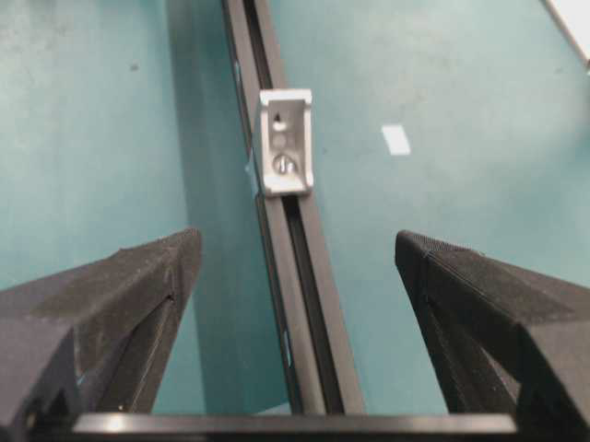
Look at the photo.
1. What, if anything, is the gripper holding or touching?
The gripper is open and doesn't appear to be holding anything.
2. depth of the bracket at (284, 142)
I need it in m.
0.221 m
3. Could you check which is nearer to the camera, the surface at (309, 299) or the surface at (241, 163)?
the surface at (309, 299)
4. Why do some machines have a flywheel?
A flywheel stores energy as it spins, which helps keep the machine's speed steady.
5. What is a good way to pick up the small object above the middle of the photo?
Grip its two outer sides gently
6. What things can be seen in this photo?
A small silver metal bracket on a long grooved metal bar, a small white patch and two dark gripper fingers over a blue-green surface.
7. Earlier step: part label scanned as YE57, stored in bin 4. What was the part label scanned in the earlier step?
YE57
